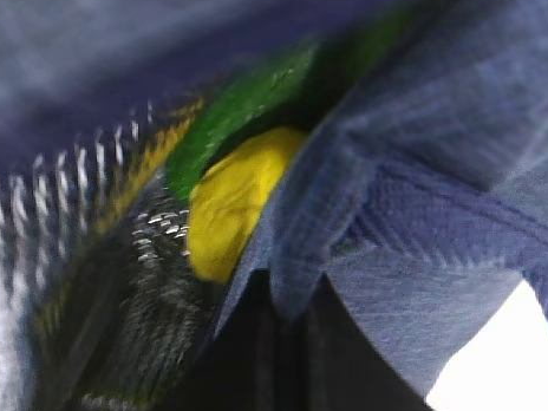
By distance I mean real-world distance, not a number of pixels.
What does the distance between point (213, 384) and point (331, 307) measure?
28 mm

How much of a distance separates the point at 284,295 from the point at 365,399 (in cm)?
3.3

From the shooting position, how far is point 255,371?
0.081 metres

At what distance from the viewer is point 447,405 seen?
30.8 centimetres

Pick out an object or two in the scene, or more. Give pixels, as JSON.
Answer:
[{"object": "lemon", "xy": [232, 214]}]

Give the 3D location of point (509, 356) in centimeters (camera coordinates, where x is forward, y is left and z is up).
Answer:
(28.9, -11.7, -7.5)

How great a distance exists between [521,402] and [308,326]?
0.236 meters

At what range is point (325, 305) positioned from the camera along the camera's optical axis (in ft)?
0.328

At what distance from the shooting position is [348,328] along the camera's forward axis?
9.2 cm

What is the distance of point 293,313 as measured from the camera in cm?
10.4

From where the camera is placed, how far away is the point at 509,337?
0.289 m

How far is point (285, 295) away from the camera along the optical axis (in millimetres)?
105

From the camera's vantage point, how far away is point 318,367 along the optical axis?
0.083m

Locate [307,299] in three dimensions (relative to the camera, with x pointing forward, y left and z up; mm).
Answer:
(102, -6, -17)
